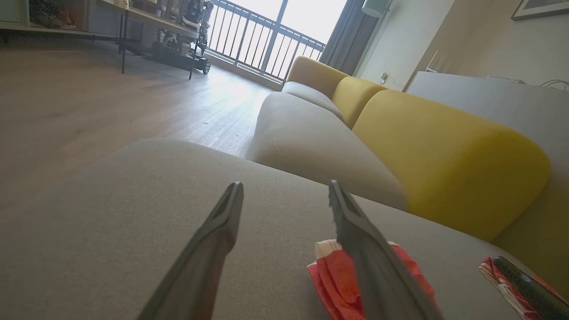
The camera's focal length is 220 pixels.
- line length the point at (x=220, y=25) to the garment at (x=328, y=271) (cm): 343.4
- the garment at (x=328, y=271) camera range (cm): 22.1
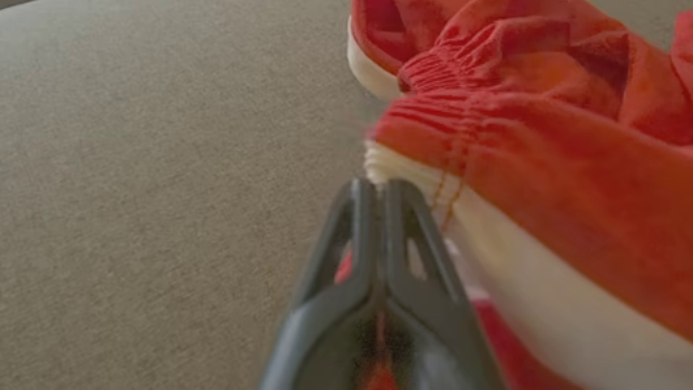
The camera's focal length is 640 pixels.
- line length the point at (x=315, y=322) to the garment at (x=624, y=168) (cm): 6.2
- the point at (x=212, y=257) camera range (cm): 21.2
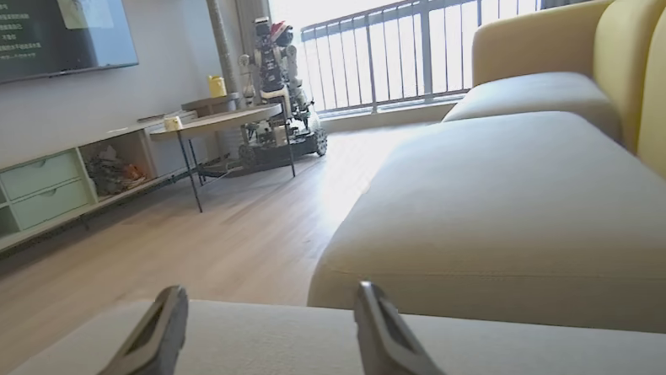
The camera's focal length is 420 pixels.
- line length the point at (x=626, y=174) to the point at (x=181, y=156) (cm): 218.5
- the point at (x=284, y=200) camera range (cm): 198.9
